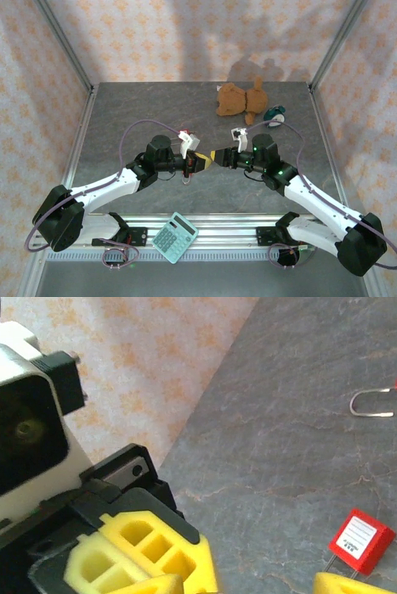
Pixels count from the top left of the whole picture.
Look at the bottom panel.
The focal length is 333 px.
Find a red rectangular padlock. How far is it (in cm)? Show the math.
Pixel: (360, 540)
Endpoints: (336, 535), (377, 562)
Apparent span = √((377 - 336)² + (562 - 535)²) = 49 px
Actual span ≈ 4.0 cm
Depth = focal length × actual span / apparent span = 333 × 4.0 / 49 = 27.2 cm
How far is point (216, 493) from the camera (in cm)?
50.1
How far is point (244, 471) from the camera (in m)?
0.476
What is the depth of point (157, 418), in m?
0.734
